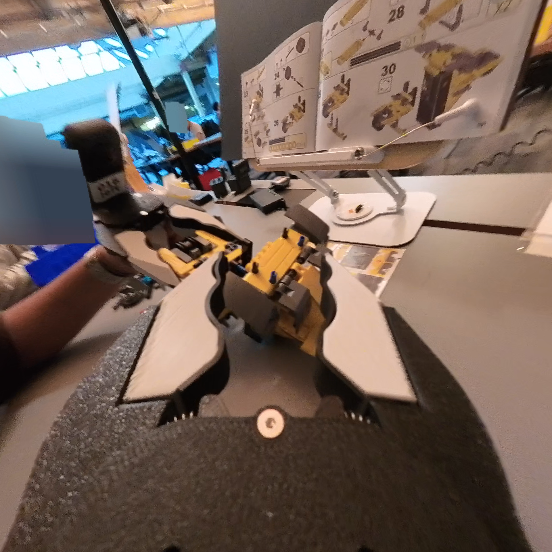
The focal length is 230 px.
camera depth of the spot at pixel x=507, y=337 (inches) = 8
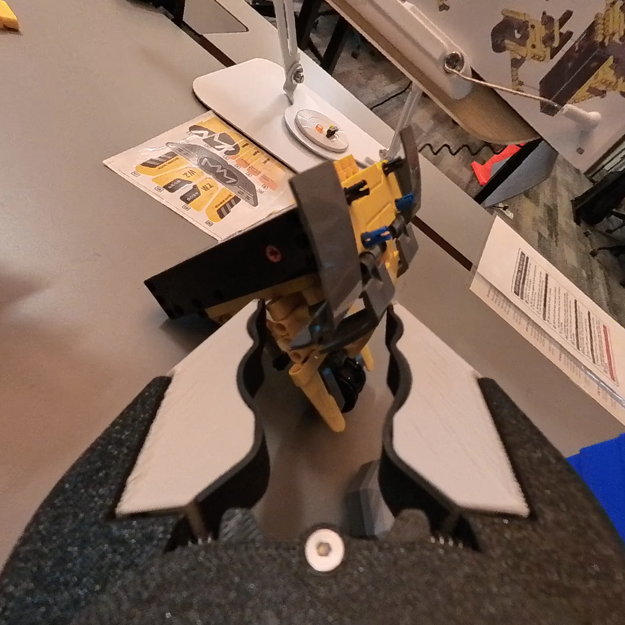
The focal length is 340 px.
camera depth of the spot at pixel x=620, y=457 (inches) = 7
